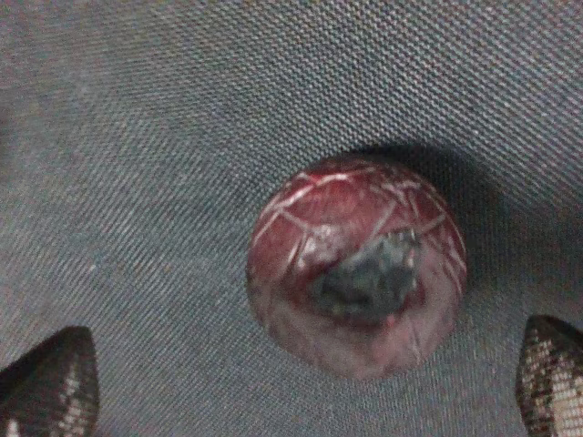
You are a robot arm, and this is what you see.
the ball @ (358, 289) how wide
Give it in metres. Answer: 0.055 m
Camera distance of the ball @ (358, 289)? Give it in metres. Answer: 0.128 m
